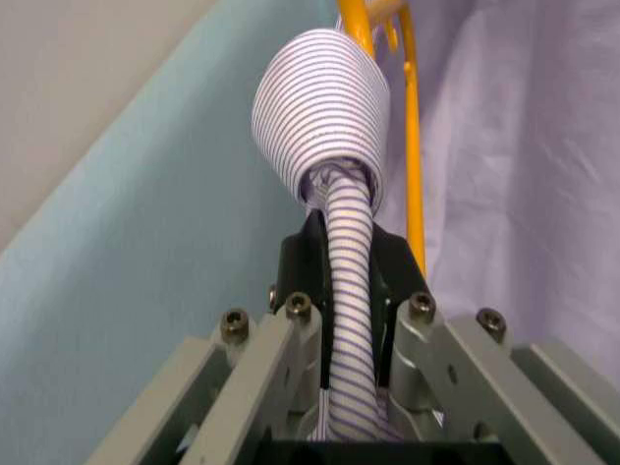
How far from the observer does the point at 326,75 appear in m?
0.137

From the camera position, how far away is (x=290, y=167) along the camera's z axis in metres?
0.135

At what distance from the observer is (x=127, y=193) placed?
15.26 inches

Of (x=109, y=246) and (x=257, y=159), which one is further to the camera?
(x=257, y=159)

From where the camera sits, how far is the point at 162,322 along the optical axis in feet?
1.411

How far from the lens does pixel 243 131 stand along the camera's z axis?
528mm

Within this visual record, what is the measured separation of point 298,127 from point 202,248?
0.381 m

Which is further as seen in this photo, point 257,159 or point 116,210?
point 257,159

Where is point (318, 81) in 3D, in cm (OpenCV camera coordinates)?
(0.4, -4.8, 13.6)

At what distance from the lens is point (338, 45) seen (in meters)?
0.143

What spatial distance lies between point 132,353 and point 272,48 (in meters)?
0.428

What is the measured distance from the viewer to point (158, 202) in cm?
41.7

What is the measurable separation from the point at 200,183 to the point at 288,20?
0.988ft

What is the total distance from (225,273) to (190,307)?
0.071 meters

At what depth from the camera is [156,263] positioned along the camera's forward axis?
0.420 meters

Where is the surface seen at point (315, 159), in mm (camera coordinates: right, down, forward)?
(2, -22, 128)

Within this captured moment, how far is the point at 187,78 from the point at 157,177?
12.3cm

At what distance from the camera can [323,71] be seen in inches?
5.41

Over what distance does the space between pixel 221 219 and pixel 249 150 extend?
10.2 cm

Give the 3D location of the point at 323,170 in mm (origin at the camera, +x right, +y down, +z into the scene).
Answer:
(6, -19, 133)
